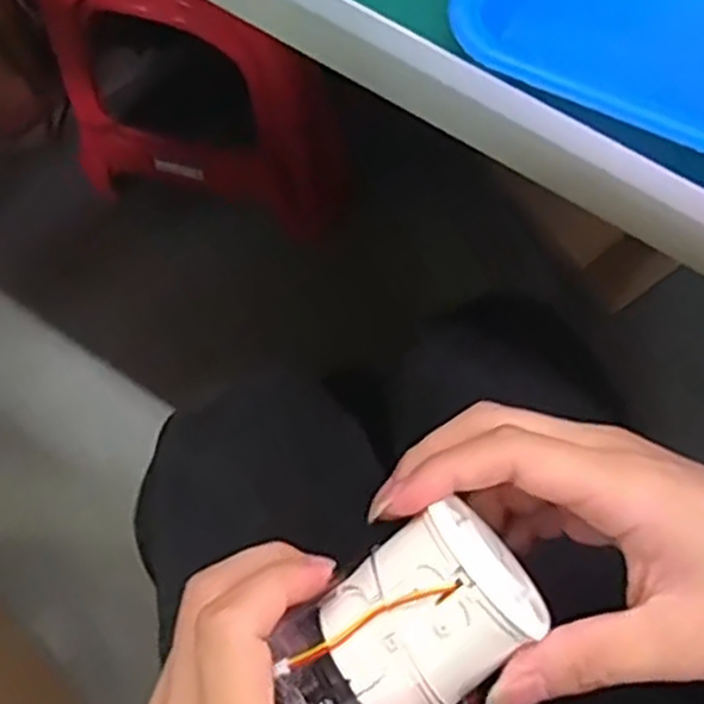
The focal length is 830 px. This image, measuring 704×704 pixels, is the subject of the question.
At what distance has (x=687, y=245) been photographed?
1.124ft

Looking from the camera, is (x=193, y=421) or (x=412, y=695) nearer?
(x=412, y=695)

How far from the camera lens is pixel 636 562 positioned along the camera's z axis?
10.71 inches

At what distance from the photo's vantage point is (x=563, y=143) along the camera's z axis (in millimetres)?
330

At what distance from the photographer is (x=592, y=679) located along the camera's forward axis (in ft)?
0.876

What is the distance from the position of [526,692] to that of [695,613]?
58mm

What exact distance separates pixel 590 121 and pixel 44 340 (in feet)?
2.868

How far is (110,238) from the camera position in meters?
1.128

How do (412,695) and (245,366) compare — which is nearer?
(412,695)

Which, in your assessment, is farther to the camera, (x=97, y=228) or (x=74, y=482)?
(x=97, y=228)

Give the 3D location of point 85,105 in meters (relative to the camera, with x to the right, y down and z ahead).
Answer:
(-0.311, -0.289, 0.954)

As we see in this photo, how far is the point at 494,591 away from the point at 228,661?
81mm

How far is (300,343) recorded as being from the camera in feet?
3.734

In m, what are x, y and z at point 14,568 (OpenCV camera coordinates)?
(-0.378, 0.238, 0.992)

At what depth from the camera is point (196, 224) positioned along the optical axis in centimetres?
111.1

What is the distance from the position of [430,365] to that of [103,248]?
0.761 m

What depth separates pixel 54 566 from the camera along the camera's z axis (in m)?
0.993

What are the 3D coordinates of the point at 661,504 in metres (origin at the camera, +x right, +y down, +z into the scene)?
(0.098, 0.047, 0.266)

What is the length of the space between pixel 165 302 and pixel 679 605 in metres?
0.969

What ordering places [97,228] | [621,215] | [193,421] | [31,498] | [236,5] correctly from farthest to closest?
[97,228] > [31,498] > [193,421] > [236,5] > [621,215]

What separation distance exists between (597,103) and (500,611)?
0.178 meters

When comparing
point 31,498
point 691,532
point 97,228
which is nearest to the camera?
point 691,532

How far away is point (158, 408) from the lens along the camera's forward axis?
101.0 cm
